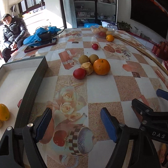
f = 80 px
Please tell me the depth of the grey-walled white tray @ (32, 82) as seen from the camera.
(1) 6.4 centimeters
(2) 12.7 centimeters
(2)
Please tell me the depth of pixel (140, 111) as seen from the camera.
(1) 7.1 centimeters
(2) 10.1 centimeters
(2)
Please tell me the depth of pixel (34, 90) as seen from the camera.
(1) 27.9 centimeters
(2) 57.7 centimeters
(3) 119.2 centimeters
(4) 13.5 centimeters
(4)
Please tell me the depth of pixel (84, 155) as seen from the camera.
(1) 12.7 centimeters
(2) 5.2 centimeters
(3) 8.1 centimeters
(3)
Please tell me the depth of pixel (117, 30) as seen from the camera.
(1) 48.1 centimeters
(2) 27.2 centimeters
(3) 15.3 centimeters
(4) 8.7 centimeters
(1)
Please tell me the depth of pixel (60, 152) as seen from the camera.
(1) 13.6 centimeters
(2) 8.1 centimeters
(2)
